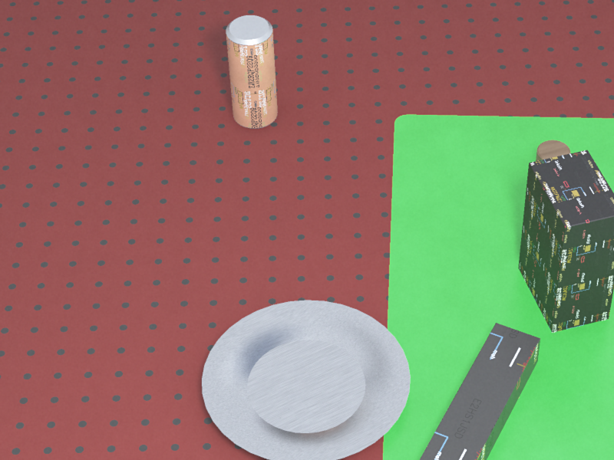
Q1. Could you estimate how far the box located at column 569, row 240 is from the camera (metres)?
A1. 1.48 m.

Q2. Guess how far the spot at pixel column 335, row 405 is from the lens. [metres]
A2. 1.52 m, roughly.

Q3. depth from camera for the plate located at column 305, row 381
[metres]
A3. It's roughly 1.54 m from the lens.

Q4. Estimate how far from the lens the can located at column 252, row 71 is. [metres]
A4. Approximately 1.74 m.

Q5. Would you say the spot at pixel column 231, row 192 lies more than 4 m from where the camera is?
A5. No.

